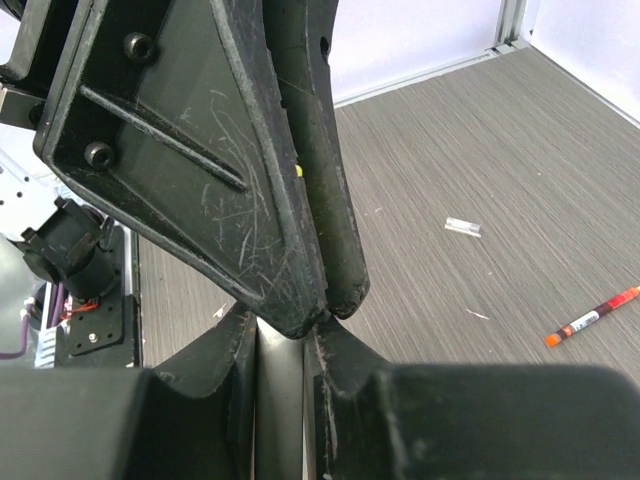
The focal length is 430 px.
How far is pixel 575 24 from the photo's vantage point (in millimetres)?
691

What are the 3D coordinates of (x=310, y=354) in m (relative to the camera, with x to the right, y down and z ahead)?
(-0.002, 0.025, 0.094)

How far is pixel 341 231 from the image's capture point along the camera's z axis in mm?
113

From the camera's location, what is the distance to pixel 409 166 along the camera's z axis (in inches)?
24.77

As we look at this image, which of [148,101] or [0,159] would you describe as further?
[0,159]

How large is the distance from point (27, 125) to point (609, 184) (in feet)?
2.06

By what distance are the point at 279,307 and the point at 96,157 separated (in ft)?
0.20

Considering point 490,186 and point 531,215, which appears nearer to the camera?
point 531,215

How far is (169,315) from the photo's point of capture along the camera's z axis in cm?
52.6

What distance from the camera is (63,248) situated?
1.488 feet

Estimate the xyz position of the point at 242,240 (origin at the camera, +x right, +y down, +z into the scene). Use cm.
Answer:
(-1.8, 0.0, 9.9)

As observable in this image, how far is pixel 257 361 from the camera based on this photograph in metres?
0.11

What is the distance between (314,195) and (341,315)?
32 mm

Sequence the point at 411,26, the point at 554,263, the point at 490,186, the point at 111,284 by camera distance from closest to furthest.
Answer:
the point at 554,263 < the point at 111,284 < the point at 490,186 < the point at 411,26

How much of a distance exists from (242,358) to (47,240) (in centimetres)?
44.7

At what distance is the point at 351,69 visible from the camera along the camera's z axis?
2.626ft

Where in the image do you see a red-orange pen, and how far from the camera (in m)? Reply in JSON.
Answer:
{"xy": [593, 315], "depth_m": 0.449}

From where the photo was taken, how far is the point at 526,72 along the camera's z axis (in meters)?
0.72
